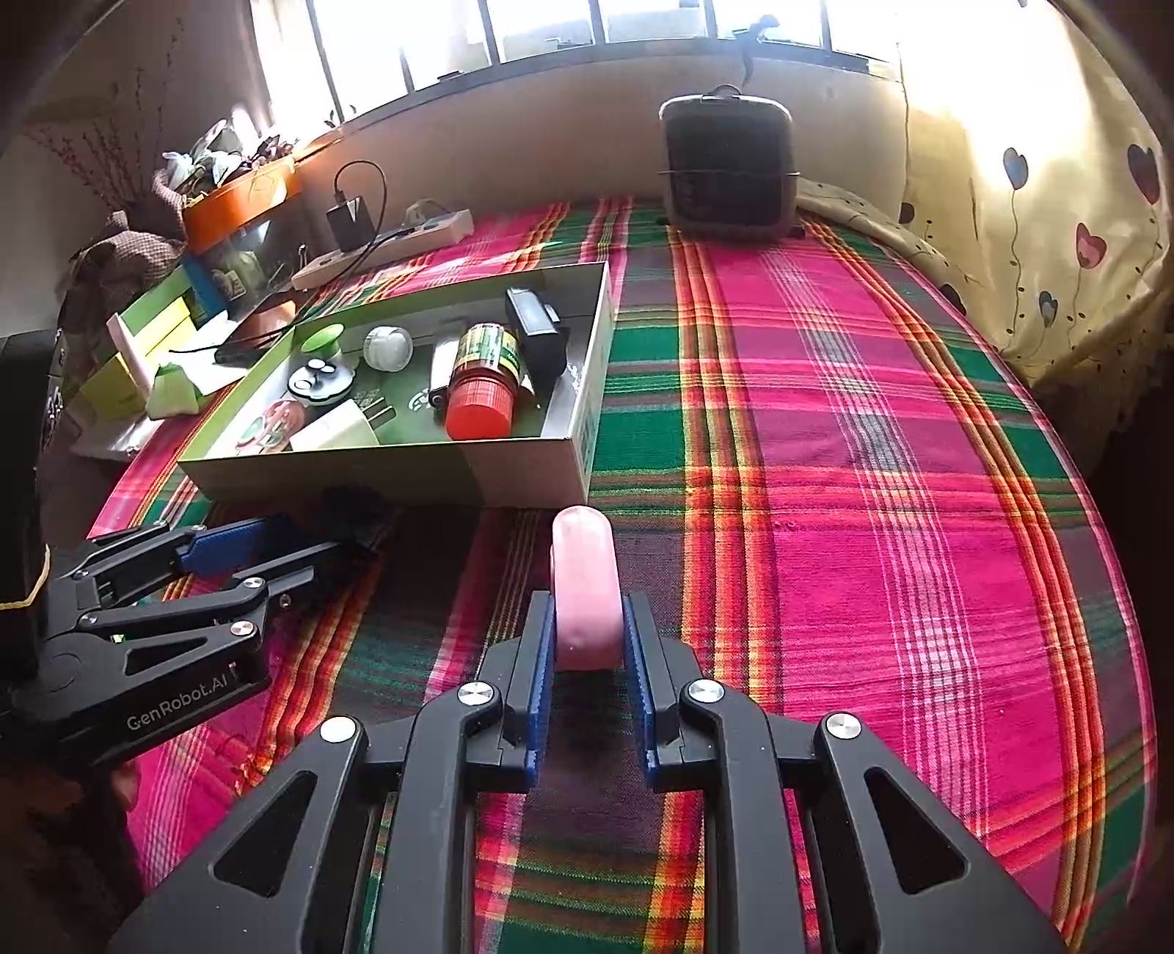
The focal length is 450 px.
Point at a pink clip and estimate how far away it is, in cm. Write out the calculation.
Location: (584, 588)
Edge pixels: (582, 506), (591, 671)
Apparent size = sqrt((591 - 582)^2 + (671 - 506)^2) = 165 px
Real size: about 4.6 cm
Depth = focal length * real size / apparent size = 450 * 4.6 / 165 = 12.5 cm
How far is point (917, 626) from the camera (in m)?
0.11
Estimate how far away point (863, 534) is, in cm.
13.8
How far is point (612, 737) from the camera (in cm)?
11.2
